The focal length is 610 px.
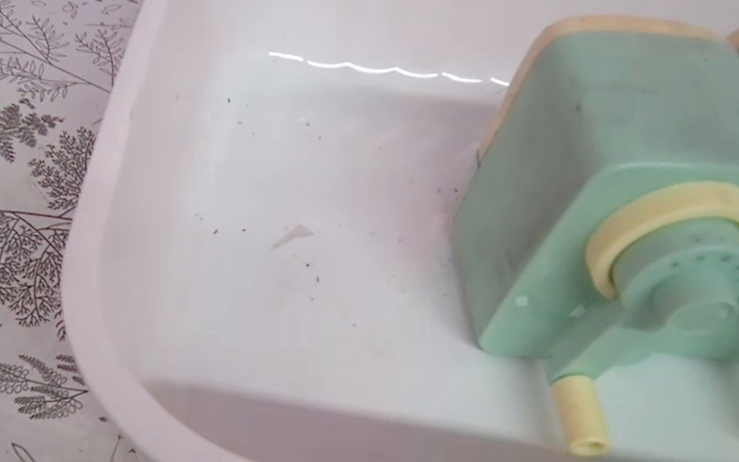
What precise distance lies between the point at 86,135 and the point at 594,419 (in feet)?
0.693

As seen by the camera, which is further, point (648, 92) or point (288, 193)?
point (288, 193)

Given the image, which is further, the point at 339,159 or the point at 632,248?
the point at 339,159

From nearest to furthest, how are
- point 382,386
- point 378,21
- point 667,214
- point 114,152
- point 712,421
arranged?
point 114,152
point 667,214
point 382,386
point 712,421
point 378,21

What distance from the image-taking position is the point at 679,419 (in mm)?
216

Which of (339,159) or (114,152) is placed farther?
(339,159)

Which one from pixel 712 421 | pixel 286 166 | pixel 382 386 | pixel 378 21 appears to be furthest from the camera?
pixel 378 21

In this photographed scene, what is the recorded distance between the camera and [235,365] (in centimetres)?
18.8

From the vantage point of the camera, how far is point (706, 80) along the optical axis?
0.636 ft

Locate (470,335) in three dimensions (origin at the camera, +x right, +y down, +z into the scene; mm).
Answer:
(30, 34, 219)

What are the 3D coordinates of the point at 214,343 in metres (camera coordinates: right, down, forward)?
(-0.050, 0.034, 0.191)

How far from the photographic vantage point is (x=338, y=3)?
29.1 centimetres

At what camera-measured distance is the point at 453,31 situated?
1.004ft

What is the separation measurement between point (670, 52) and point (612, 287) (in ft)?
0.207

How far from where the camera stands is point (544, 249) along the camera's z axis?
0.185m

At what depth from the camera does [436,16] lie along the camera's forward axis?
30.1 cm

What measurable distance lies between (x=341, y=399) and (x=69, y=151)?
150mm

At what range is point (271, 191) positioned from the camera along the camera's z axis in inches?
9.49

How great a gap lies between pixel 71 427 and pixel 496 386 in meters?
0.133

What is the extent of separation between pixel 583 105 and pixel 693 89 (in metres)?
0.028

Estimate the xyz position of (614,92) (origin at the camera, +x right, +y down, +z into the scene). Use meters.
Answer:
(0.058, -0.032, 0.185)

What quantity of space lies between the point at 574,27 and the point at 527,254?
0.205ft

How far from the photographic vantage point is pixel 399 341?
21.0 centimetres
